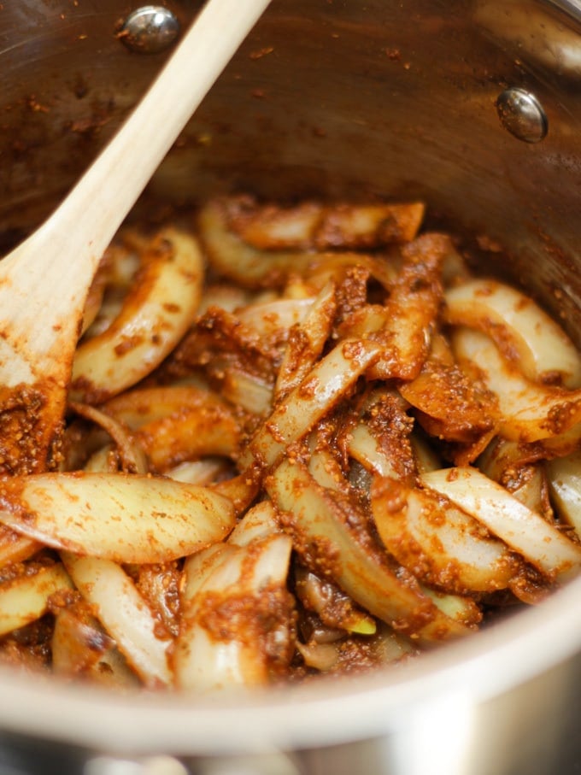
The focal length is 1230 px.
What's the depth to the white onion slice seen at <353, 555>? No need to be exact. roughly 27 cm
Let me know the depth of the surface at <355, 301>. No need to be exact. roughly 32 cm
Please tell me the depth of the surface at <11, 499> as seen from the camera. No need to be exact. roughly 27 cm
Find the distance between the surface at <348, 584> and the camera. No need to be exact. roughly 28 cm
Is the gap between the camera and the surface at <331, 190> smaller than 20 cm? no
